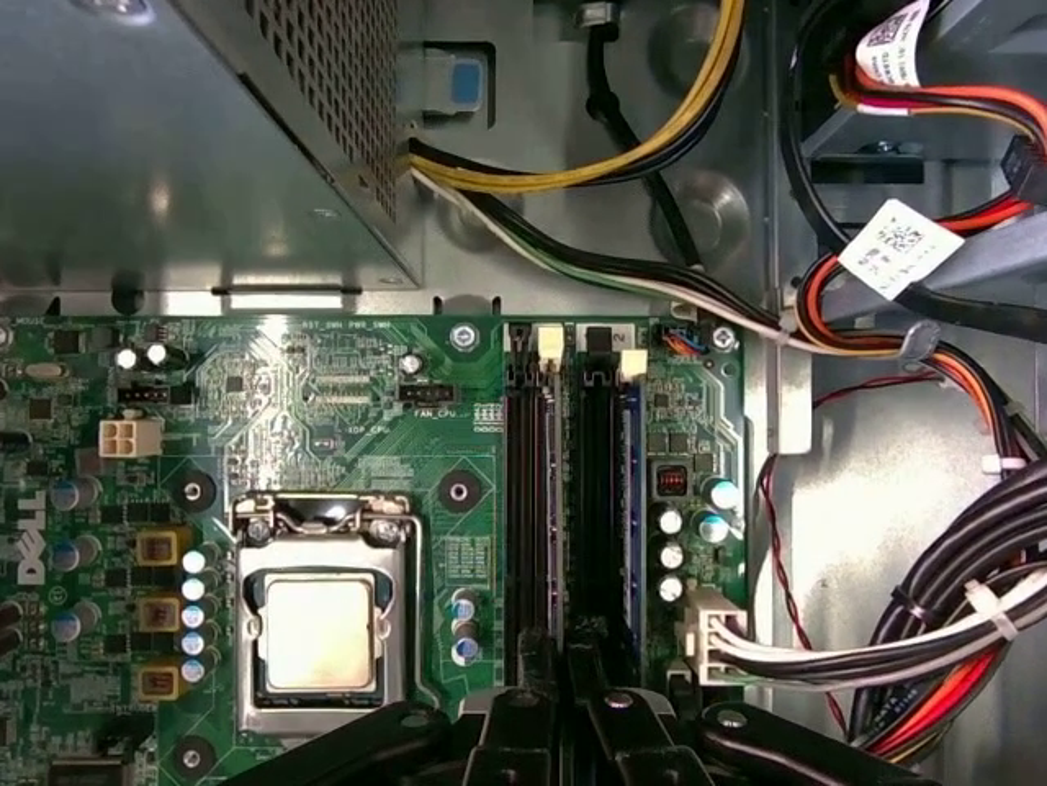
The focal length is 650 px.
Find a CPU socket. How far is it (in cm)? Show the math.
Position in the image: (329, 564)
Edges: (235, 616), (417, 610)
Apparent size = √((417 − 235)² + (616 − 610)²) = 182 px
Physical size ≈ 5.0 cm
Depth = focal length × physical size / apparent size = 650 × 5.0 / 182 = 17.9 cm
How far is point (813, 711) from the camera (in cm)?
19.4
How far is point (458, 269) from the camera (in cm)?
19.4
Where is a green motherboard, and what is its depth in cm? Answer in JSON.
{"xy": [180, 451], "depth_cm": 18.3}
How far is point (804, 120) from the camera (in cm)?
18.3
